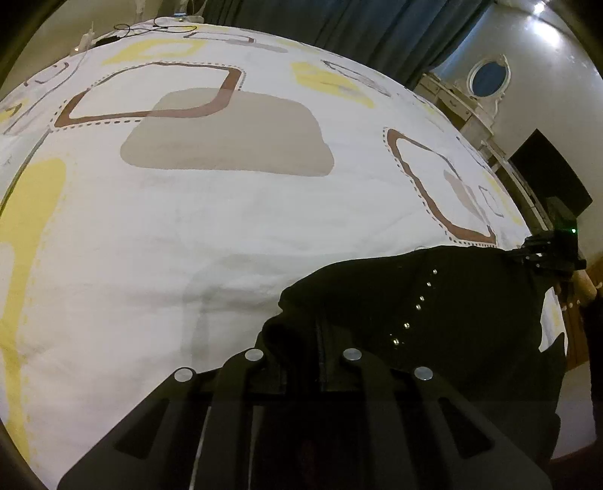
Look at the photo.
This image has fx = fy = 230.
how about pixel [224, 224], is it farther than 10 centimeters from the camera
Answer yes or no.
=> Yes.
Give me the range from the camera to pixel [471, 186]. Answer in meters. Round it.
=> Estimated at 0.44 meters.
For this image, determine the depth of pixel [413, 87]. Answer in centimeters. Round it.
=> Maybe 227 centimeters.
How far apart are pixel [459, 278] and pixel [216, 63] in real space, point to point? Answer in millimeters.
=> 488 millimeters or so.
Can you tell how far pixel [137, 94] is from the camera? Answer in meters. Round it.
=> Approximately 0.18 meters.
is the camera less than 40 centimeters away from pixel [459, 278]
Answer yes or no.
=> Yes.
